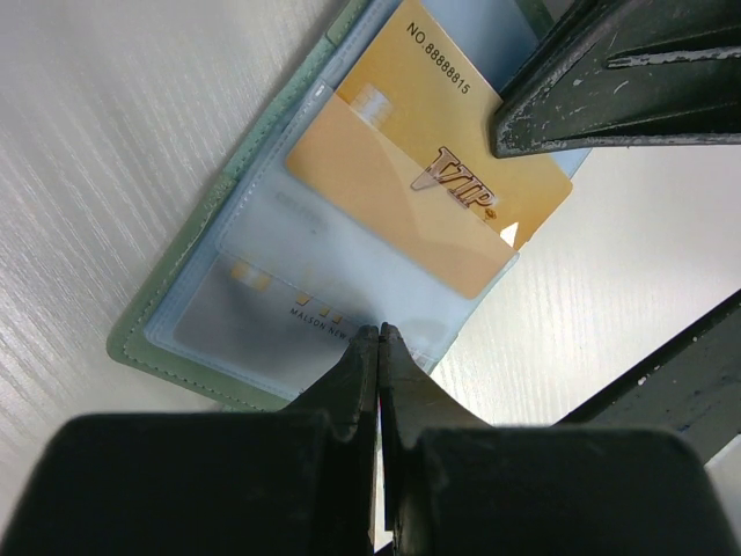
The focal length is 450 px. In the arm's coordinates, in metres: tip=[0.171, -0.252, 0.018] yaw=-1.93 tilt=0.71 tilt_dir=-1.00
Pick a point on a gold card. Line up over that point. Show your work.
Gold card: at (395, 151)
Where the gripper would land: (367, 326)
Error right in the image ≈ 0.005 m
Error up in the image ≈ 0.058 m
Image right, in the arm's axes = (cos(yaw), sin(yaw)) = (cos(-1.93), sin(-1.93)) = (-0.352, -0.936)
Image up, in the arm's axes = (-sin(yaw), cos(yaw)) = (0.936, -0.352)
Move = error right × image right + error up × image up = 0.005 × (-0.352, -0.936) + 0.058 × (0.936, -0.352) = (0.053, -0.025) m
New position = tip + move = (0.171, -0.252) + (0.053, -0.025) = (0.224, -0.277) m
Length of the move = √(0.053² + (-0.025)²) = 0.059 m
Lined up before the move (within 0.02 m)? 0.059 ≥ 0.02, so no
